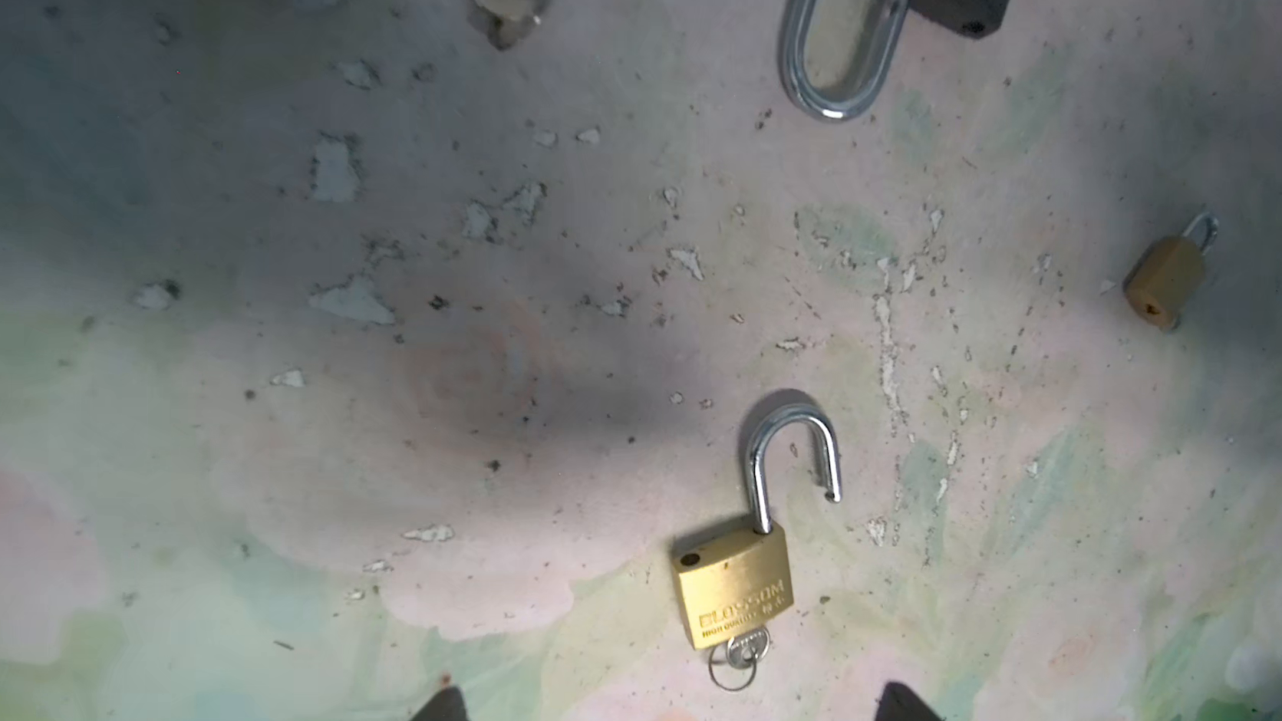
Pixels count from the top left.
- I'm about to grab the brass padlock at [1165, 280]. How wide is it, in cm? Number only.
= 2.1
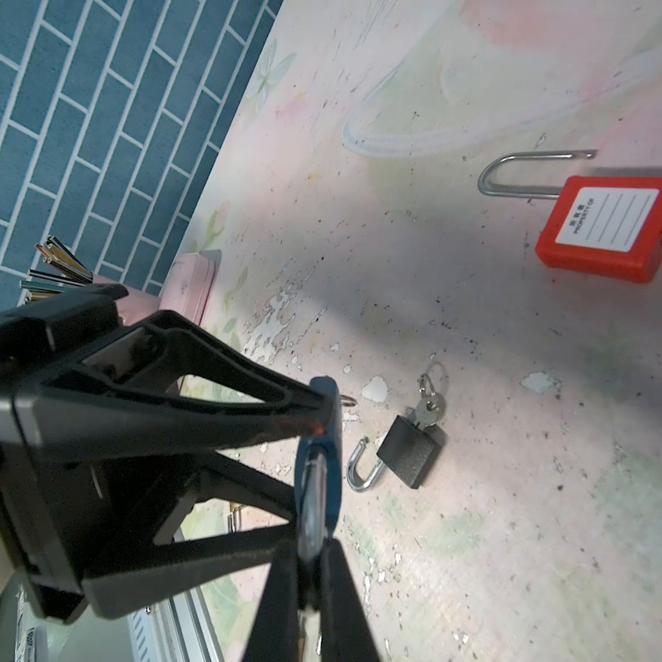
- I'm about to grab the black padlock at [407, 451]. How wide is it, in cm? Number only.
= 3.1
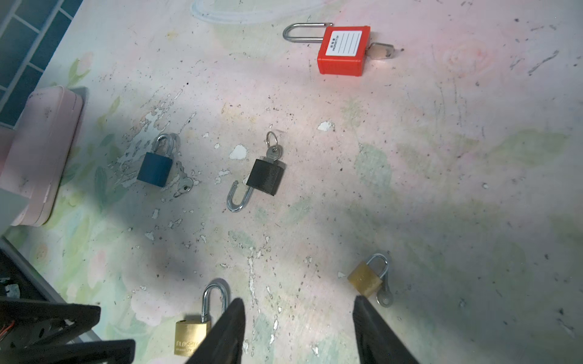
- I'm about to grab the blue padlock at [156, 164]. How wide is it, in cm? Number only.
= 3.6
